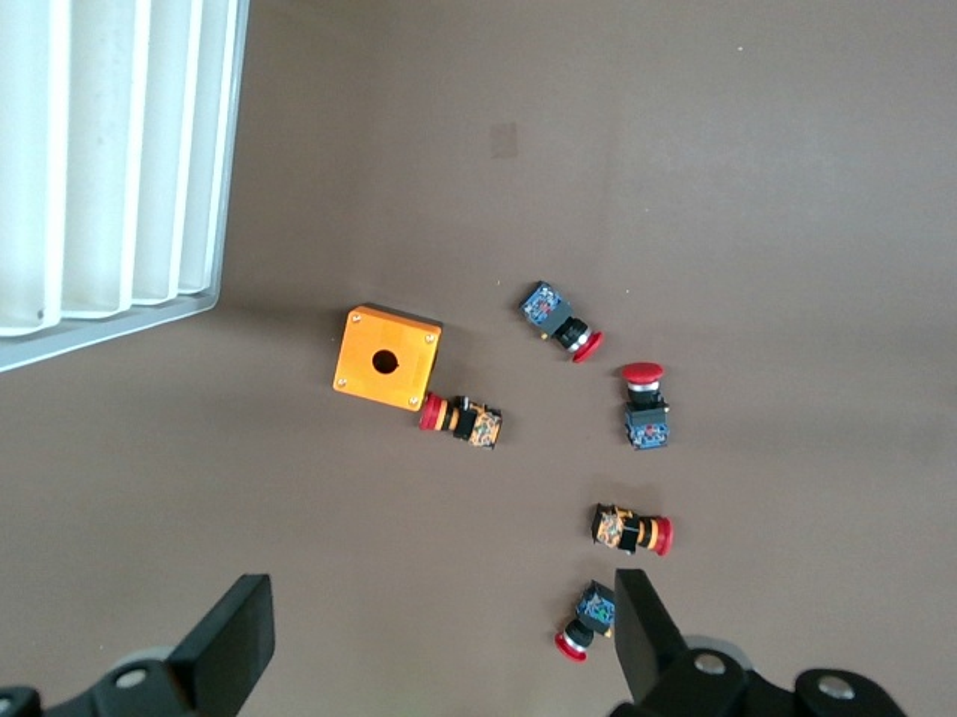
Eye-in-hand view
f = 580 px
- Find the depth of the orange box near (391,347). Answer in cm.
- 49.4 cm
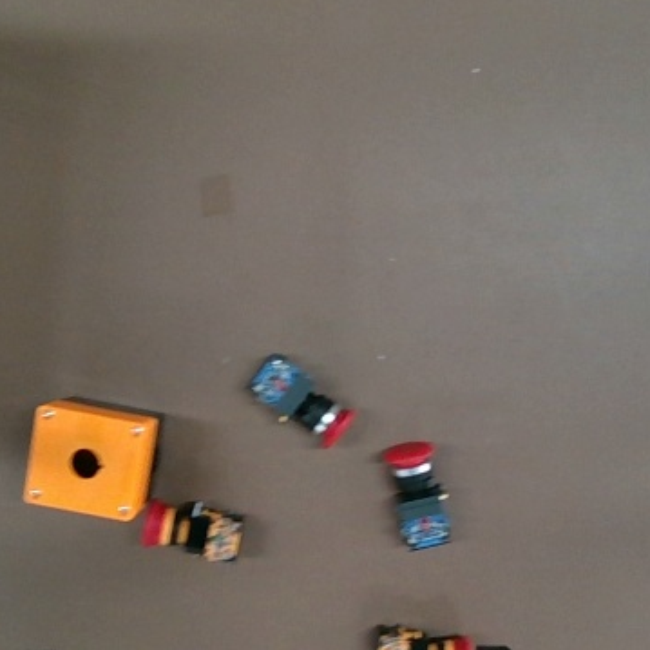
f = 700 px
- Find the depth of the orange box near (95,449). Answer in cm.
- 49.3 cm
